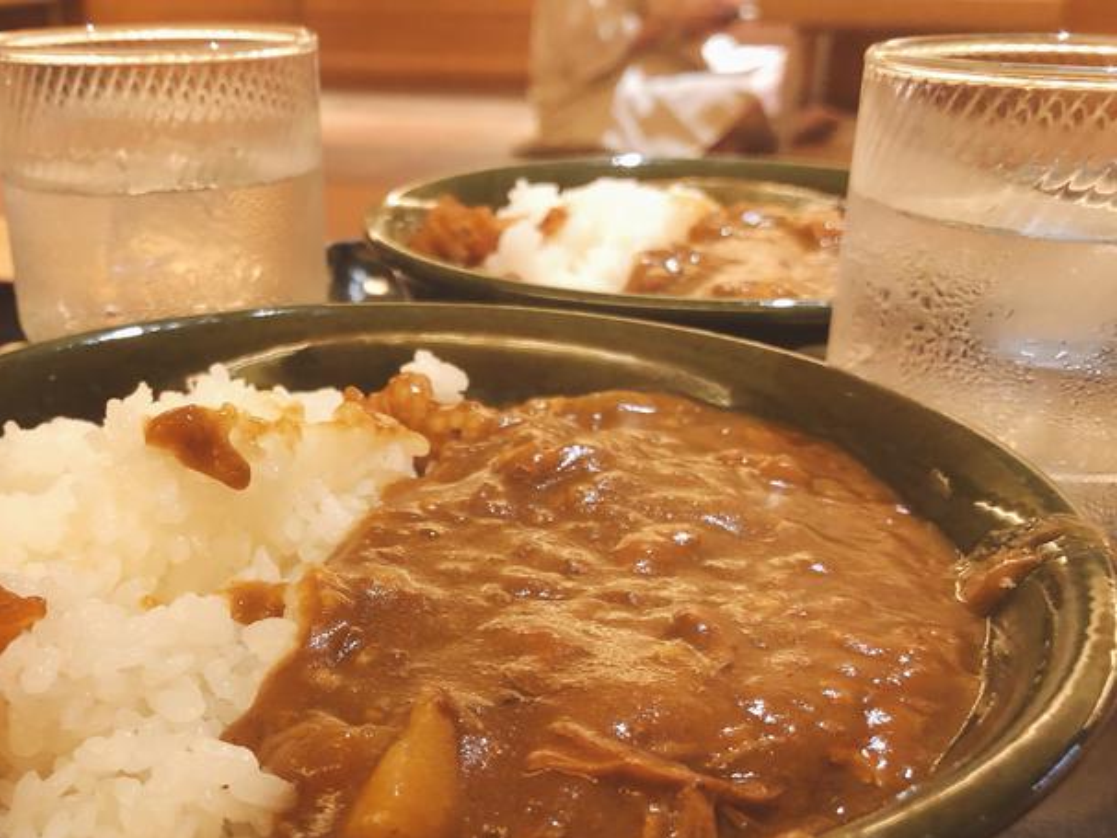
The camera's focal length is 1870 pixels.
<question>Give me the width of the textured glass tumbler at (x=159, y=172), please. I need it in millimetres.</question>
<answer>I'd say 79 millimetres.</answer>
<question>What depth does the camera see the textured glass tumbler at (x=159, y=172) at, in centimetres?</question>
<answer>The camera is 46.9 centimetres from the textured glass tumbler at (x=159, y=172).</answer>
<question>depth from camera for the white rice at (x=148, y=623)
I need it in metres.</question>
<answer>Close to 0.328 metres.</answer>
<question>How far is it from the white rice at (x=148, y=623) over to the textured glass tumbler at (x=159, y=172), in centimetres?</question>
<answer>Best guess: 17.9 centimetres.</answer>
